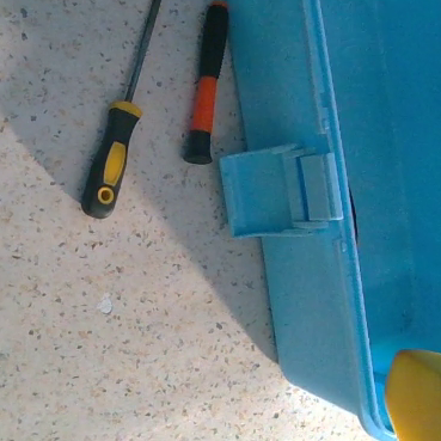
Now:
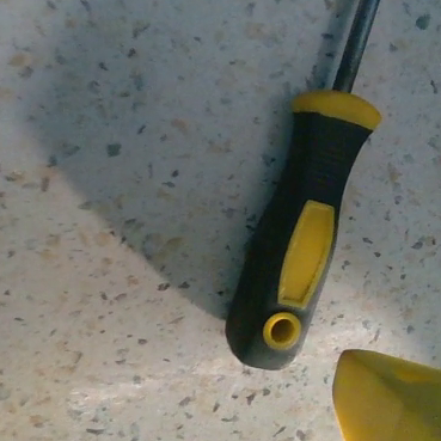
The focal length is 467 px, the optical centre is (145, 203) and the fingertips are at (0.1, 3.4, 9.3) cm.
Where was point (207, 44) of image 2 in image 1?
[74, 80]
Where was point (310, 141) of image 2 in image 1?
[115, 119]
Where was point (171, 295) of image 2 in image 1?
[56, 188]
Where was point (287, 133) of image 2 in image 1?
[106, 119]
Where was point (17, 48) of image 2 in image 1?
out of view
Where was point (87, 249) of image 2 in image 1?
[18, 161]
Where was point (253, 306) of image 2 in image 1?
[93, 185]
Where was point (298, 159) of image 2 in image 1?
[110, 127]
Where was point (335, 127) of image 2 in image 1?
[125, 114]
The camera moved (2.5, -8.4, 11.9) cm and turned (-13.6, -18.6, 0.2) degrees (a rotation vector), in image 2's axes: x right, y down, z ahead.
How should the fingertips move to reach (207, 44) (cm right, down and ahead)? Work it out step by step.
In image 1: (74, 80)
Lens distortion: small
Without the rotation = (74, 80) rotated by (13.6, 18.6, -0.2) degrees = (228, -51)
Parallax in y = -51 - 44 = -95 px
Pixels from centre = -51 - 203 = -254 px
Depth = (focal length * move down - pixels from centre * move ahead) / parallax = (467 * (-8.4) - (-254) * 11.9) / (-95) = (-3922.8 - (-3022.6)) / (-95) = -900.2 / (-95) = 9.5 cm
Right of the camera = (x - centre x) * depth / focal length = (207 - 145) * 9.5 / 467 = 1.3 cm
Down from the camera = (y - centre y) * depth / focal length = (44 - 203) * 9.5 / 467 = -3.2 cm
From the fingertips = (right, down, depth) - fingertips = (1.3, -3.2, 9.5) - (0.1, 3.4, 9.3) = (1.2, -6.6, 0.2) cm
Between the fingers? no
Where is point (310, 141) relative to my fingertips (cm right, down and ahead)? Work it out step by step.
In image 1: (115, 119)
Lens distortion: small
Without the rotation = (115, 119) rotated by (13.6, 18.6, -0.2) degrees = (273, -9)
Parallax in y = -9 - 141 = -150 px
Pixels from centre = -9 - 203 = -212 px
Depth = (focal length * move down - pixels from centre * move ahead) / parallax = (467 * (-8.4) - (-212) * 11.9) / (-150) = (-3922.8 - (-2522.8)) / (-150) = -1400 / (-150) = 9.3 cm
Right of the camera = (x - centre x) * depth / focal length = (310 - 145) * 9.3 / 467 = 3.3 cm
Down from the camera = (y - centre y) * depth / focal length = (141 - 203) * 9.3 / 467 = -1.2 cm
From the fingertips = (right, down, depth) - fingertips = (3.3, -1.2, 9.3) - (0.1, 3.4, 9.3) = (3.2, -4.6, 0.0) cm
Between the fingers? no
